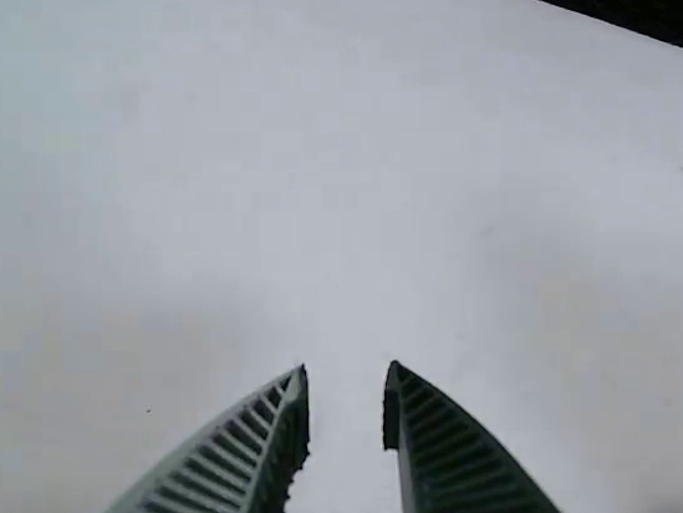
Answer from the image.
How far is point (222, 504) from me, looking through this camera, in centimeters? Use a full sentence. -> From the viewpoint of this photo, point (222, 504) is 8.5 centimeters away.
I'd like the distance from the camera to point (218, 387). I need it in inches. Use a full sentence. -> Measured from the camera, point (218, 387) is 8.1 inches away.
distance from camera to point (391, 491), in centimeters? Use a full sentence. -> Point (391, 491) sits 19.4 centimeters from the camera.
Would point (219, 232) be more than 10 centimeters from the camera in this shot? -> Yep.
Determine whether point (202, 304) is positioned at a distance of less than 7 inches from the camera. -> Nope.
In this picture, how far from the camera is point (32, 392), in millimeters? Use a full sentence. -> The depth of point (32, 392) is 198 millimeters.
